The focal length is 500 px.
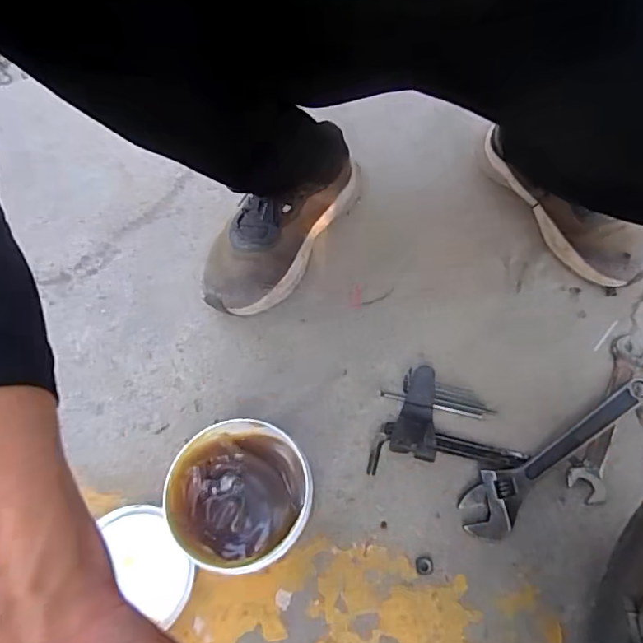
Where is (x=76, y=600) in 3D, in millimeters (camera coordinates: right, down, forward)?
(-76, 87, 161)

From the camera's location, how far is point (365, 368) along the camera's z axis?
59.0cm

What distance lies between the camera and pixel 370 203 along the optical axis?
68.8 cm

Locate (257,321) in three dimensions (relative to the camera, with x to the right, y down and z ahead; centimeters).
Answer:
(-7.8, 0.0, 62.3)

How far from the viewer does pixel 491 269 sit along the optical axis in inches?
24.71

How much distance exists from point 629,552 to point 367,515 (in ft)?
0.782

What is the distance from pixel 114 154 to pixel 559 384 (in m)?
0.697

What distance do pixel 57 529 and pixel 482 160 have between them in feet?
2.253

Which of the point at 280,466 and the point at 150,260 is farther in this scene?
the point at 150,260

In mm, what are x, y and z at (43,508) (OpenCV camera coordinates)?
(-94, 64, 177)

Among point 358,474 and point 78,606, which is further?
point 358,474

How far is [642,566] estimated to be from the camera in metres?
0.404

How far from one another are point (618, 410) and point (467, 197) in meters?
0.339

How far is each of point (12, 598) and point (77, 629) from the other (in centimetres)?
2.1

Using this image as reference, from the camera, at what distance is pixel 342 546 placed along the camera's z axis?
50.7cm

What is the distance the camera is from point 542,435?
1.743ft

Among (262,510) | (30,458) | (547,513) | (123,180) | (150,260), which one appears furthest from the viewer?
(123,180)

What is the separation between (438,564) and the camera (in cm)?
49.0

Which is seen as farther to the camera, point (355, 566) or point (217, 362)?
point (217, 362)

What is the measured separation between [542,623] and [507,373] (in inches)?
9.83

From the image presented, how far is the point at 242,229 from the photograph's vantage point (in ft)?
1.980

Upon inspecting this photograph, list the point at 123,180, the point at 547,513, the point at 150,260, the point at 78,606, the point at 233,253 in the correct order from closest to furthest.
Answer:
the point at 78,606 → the point at 547,513 → the point at 233,253 → the point at 150,260 → the point at 123,180

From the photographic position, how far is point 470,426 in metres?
0.547
